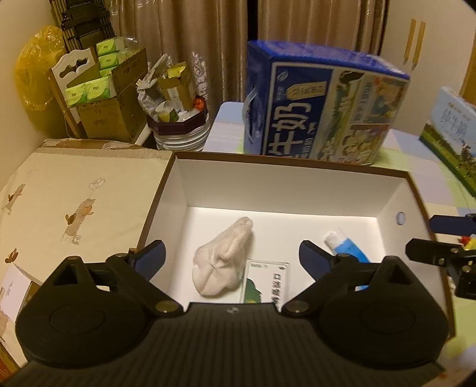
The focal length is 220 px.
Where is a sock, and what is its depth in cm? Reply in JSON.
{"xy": [222, 265], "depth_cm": 24.3}
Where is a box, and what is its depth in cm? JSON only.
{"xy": [297, 185], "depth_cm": 29.5}
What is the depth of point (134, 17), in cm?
111.3
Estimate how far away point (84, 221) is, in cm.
66.1
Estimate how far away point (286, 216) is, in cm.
34.7
